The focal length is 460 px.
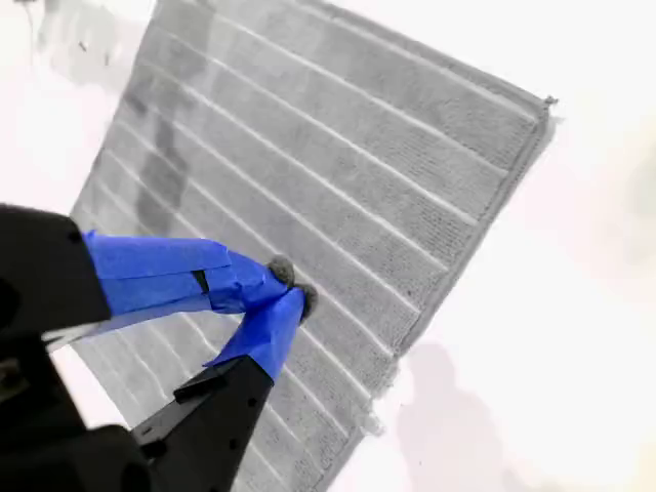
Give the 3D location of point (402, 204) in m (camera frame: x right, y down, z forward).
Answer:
(0.034, -0.020, 0.222)

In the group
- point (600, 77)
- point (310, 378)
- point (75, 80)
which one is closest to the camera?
point (600, 77)

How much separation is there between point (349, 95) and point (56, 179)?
30.1 cm

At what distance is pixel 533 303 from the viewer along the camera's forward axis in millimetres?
189

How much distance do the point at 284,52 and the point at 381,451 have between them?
0.717 feet

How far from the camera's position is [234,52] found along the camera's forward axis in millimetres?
285

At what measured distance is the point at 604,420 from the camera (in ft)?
0.573

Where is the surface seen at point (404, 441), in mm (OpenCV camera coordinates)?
(34, 92, 219)

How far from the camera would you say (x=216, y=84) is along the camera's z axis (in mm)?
292

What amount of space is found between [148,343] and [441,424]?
0.214 meters

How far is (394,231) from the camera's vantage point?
0.735 feet

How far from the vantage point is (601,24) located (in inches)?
7.00

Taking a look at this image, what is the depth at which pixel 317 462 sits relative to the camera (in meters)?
0.246

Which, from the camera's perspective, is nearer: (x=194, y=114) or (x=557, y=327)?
(x=557, y=327)

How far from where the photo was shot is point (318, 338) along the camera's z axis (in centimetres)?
24.7

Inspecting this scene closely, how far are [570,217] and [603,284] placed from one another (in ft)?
0.092

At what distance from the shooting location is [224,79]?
0.288 metres

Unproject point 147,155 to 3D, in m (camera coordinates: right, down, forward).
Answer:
(-0.131, -0.064, 0.330)

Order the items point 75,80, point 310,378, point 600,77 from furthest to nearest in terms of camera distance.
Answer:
point 75,80, point 310,378, point 600,77

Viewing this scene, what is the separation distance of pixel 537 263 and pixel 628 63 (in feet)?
0.269

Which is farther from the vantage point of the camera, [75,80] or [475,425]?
[75,80]

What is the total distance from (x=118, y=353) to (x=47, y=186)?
17.8cm

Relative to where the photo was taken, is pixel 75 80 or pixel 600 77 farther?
pixel 75 80
